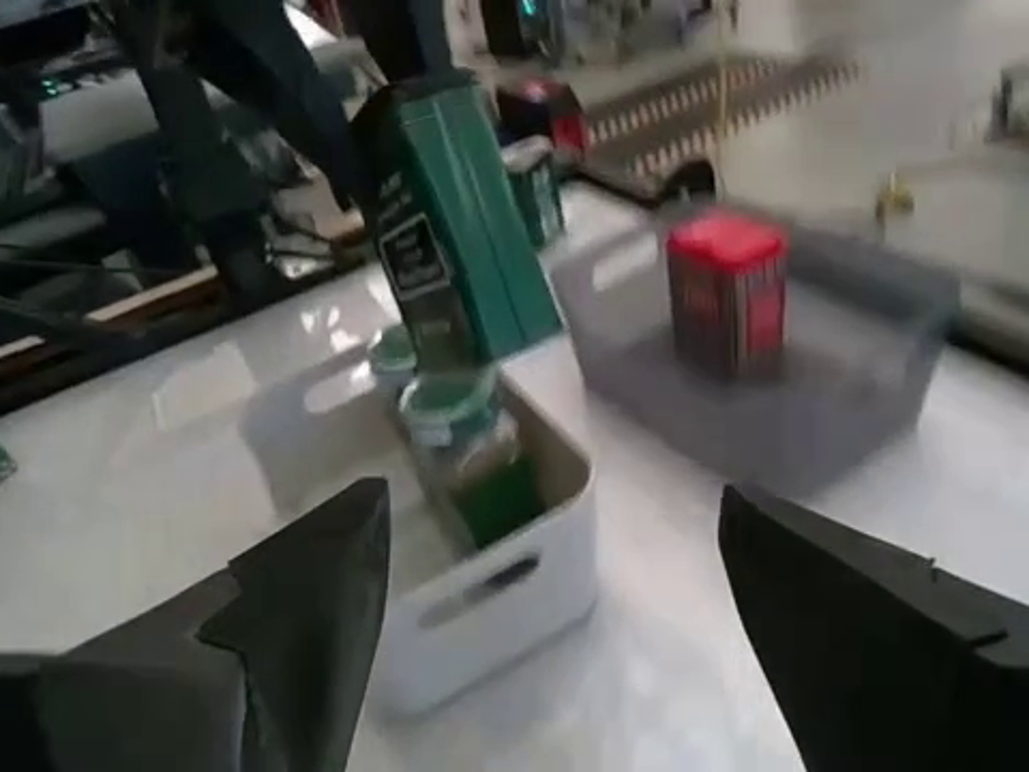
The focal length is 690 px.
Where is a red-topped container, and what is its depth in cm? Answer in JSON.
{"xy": [725, 290], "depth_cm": 40.9}
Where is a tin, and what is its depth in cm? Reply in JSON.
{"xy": [466, 215], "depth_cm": 19.5}
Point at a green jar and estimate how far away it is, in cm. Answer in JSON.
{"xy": [466, 459], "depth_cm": 31.8}
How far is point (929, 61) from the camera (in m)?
3.497
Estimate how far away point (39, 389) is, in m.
0.665
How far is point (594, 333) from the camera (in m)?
0.461
